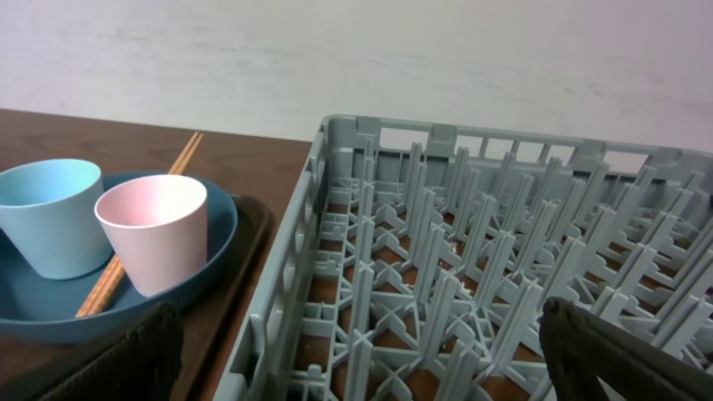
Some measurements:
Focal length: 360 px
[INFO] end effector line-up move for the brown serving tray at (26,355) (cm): left by 22.9, down by 13.3
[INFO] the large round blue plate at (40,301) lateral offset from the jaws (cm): left by 25.1
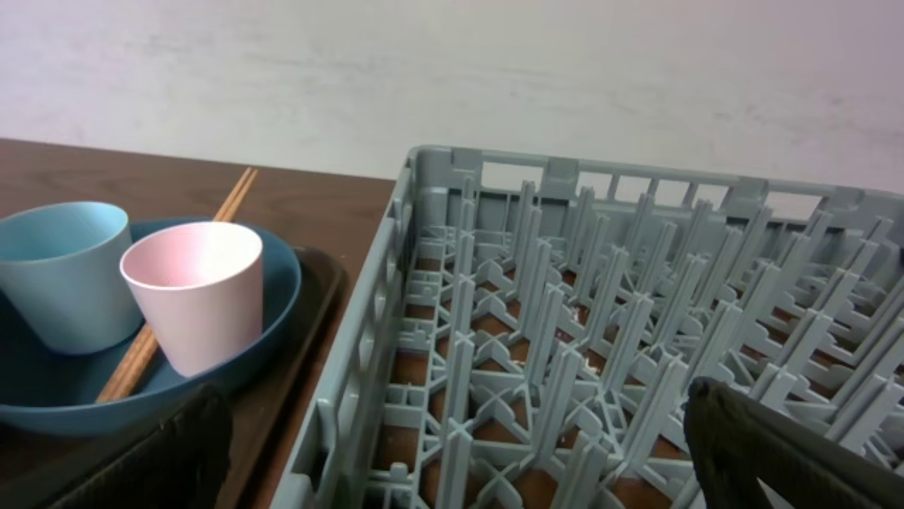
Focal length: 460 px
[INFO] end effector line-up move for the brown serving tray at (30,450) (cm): left by 23.1, down by 13.2
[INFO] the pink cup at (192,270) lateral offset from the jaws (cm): left by 17.2
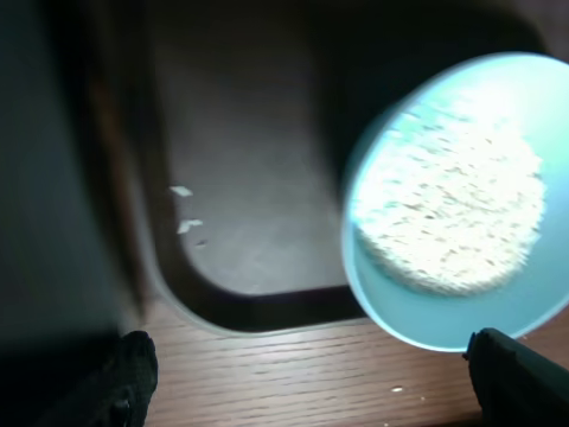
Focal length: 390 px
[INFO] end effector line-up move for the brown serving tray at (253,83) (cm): left by 2.3, up by 5.1
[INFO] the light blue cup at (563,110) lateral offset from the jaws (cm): right by 10.4
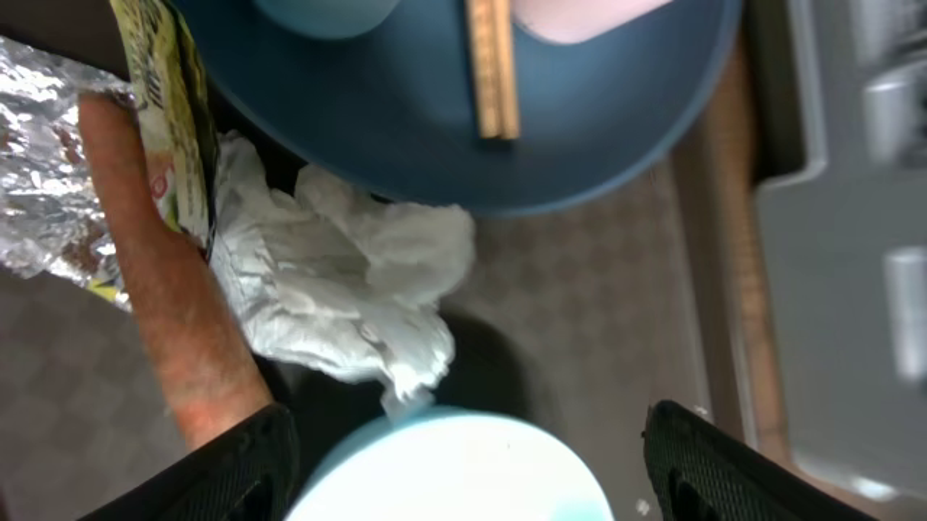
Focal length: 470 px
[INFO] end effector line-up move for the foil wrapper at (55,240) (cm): left by 12.3, up by 1.6
